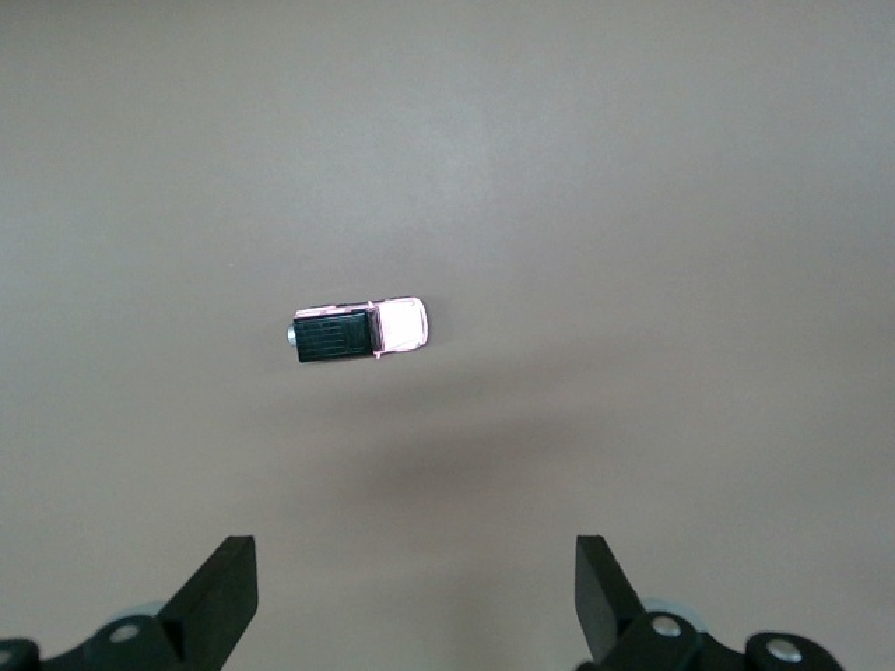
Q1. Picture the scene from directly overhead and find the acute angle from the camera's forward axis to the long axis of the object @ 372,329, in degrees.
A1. approximately 85 deg

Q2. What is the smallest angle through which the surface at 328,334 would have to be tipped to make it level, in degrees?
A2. approximately 1 deg

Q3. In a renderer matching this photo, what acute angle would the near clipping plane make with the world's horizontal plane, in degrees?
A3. approximately 9 deg

